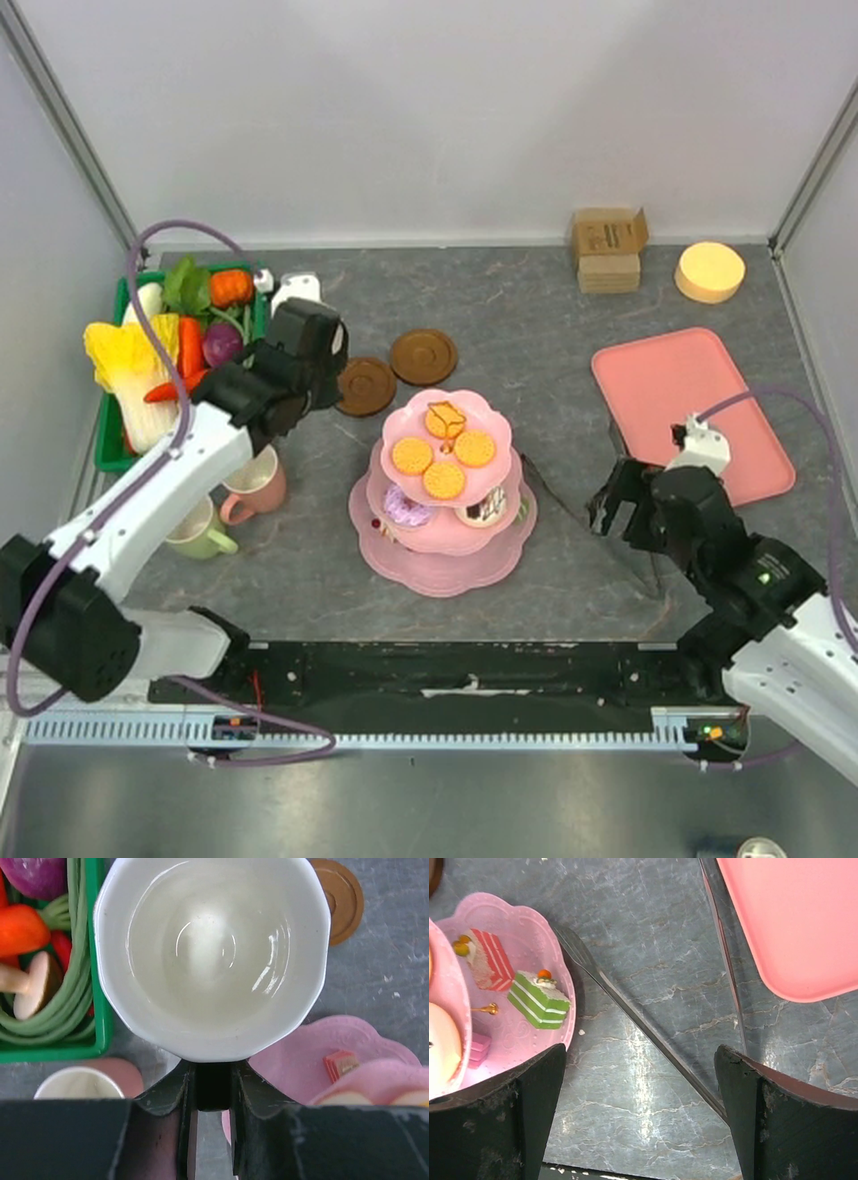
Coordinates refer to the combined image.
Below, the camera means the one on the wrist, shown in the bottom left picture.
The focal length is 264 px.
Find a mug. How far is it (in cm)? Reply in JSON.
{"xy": [211, 959], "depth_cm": 11.0}
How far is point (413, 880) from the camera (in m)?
0.340
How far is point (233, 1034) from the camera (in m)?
0.105
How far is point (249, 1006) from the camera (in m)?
0.107
